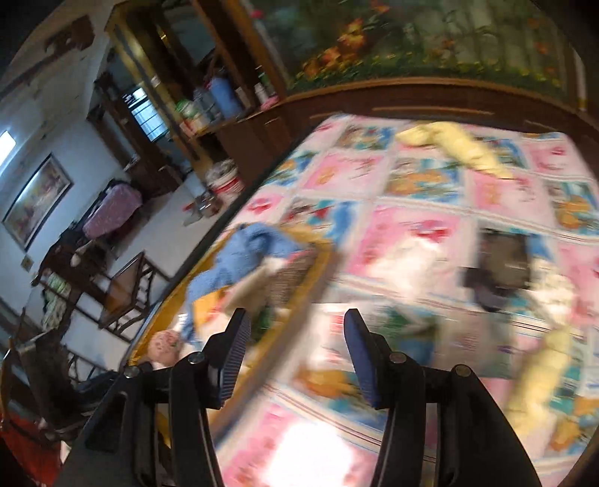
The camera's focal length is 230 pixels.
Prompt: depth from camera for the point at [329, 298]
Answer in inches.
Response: 10.3 in

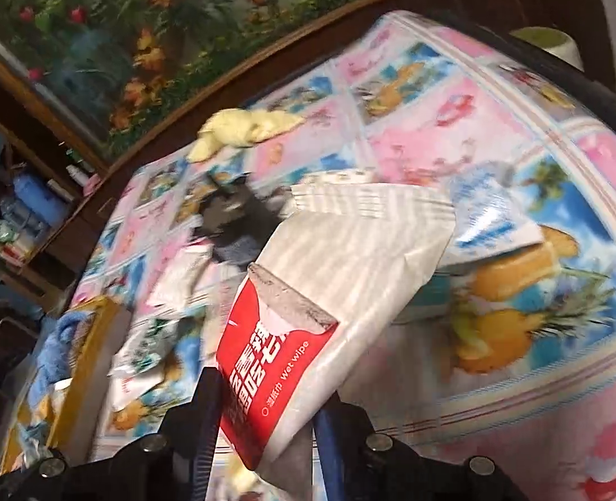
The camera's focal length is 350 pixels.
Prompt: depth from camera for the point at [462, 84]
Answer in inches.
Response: 11.5 in

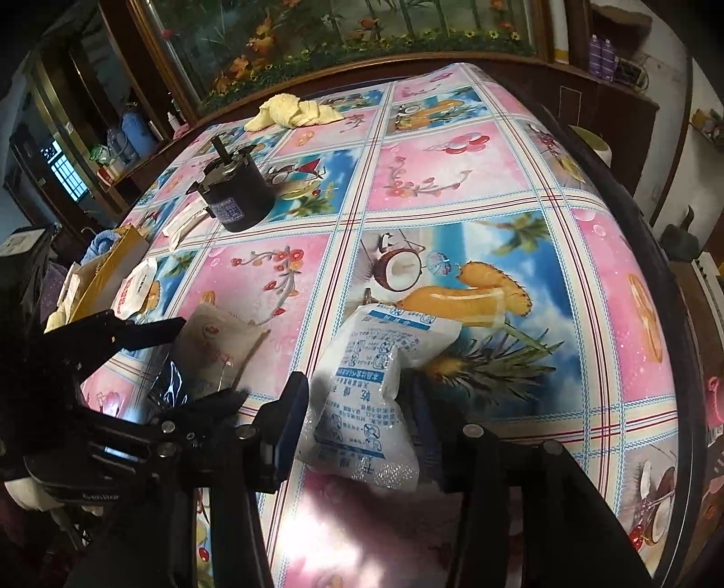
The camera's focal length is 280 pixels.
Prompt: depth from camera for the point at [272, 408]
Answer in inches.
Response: 3.6 in

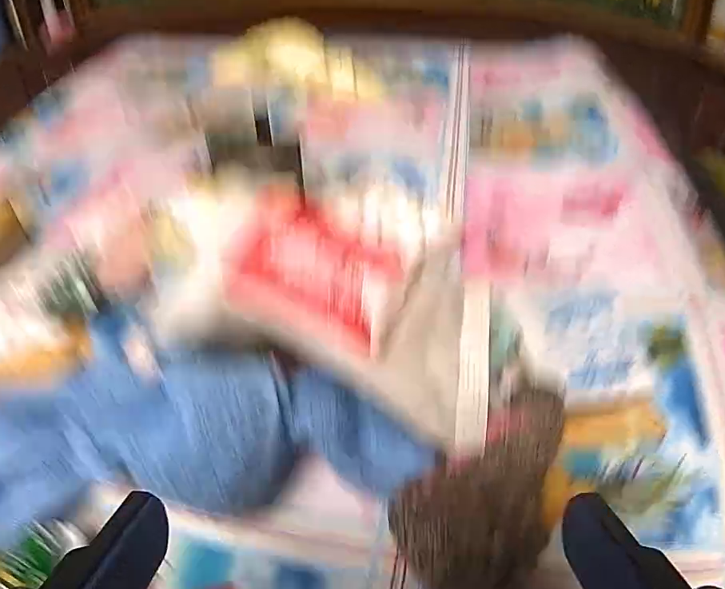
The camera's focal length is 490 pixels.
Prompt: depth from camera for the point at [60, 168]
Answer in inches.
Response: 15.9 in

